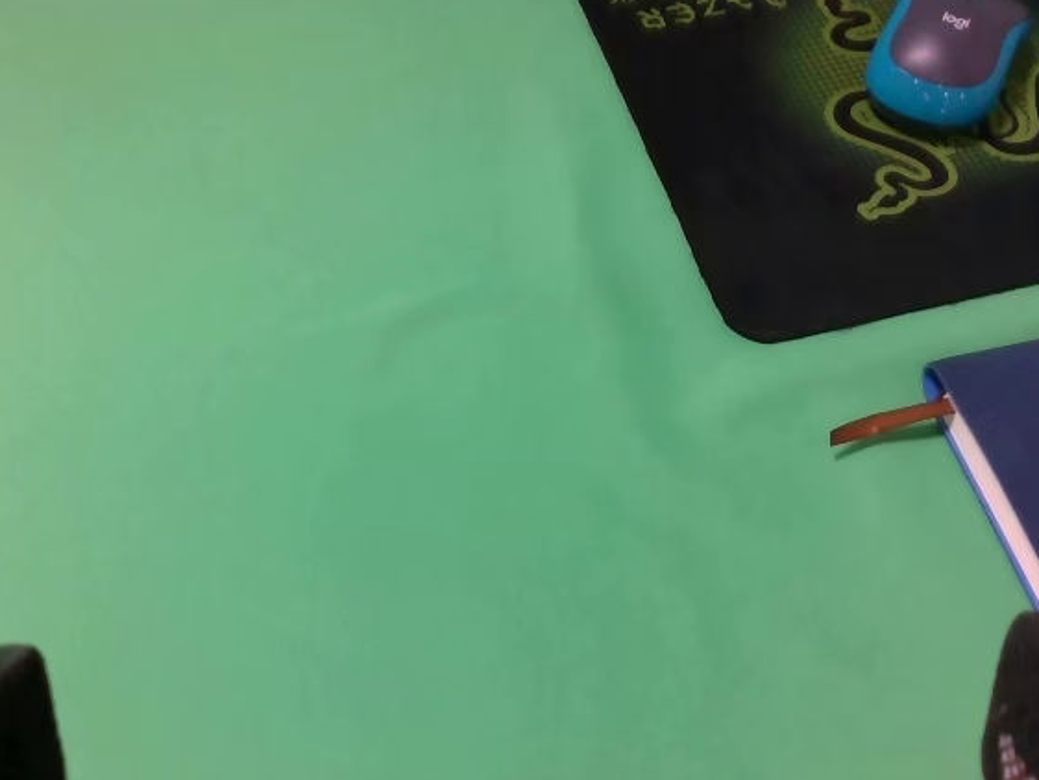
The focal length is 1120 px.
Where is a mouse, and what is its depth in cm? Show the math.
Position in the image: (938, 67)
Opposite edges: (885, 27), (1005, 81)
Size in the image = √((1005 − 885)² + (81 − 27)²) = 132 px
Actual size ≈ 5.4 cm
Distance = focal length × actual size ÷ size in the image = 1120 × 5.4 ÷ 132 = 45.8 cm
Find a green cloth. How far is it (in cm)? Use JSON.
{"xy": [322, 400], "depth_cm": 42.2}
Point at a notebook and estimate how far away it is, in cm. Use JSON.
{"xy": [995, 396], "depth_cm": 40.5}
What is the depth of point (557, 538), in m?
0.390
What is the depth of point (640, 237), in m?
0.464
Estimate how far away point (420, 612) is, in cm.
37.6
